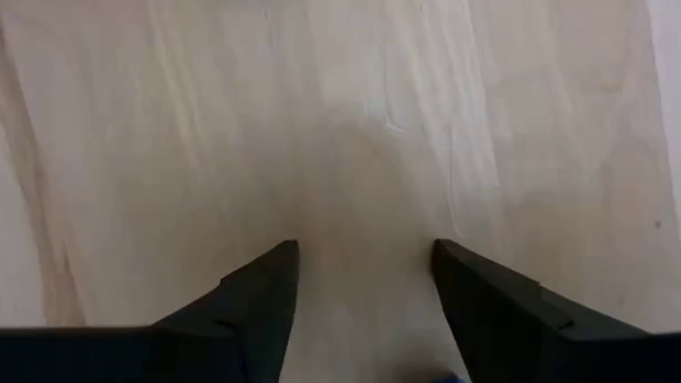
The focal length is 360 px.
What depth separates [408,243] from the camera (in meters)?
0.100

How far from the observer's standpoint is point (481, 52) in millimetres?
93

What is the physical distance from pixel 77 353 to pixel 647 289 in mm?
127

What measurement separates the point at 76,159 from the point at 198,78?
0.045 meters

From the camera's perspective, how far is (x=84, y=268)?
0.107 metres

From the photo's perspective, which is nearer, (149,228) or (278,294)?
(278,294)

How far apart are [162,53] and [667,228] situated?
0.146 metres

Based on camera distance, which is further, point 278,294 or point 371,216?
point 371,216

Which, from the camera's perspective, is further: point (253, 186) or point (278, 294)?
point (253, 186)

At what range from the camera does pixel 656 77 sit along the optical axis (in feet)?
0.299

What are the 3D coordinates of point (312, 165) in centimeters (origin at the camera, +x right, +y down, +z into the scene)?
(-0.8, -0.7, 9.9)

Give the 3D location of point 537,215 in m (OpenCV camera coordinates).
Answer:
(0.054, 0.007, 0.097)

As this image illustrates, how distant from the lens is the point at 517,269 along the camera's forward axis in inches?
3.89

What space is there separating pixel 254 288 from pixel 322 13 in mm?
72

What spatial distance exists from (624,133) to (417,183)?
0.055 meters

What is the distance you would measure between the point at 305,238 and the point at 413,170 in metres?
0.036

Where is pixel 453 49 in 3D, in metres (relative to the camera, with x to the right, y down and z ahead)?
(0.029, -0.037, 0.093)

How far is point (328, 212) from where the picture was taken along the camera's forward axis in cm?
10.0

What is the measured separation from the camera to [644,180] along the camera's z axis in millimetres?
94

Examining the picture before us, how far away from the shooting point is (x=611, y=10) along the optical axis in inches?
3.54

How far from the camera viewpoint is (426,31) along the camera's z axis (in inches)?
3.66
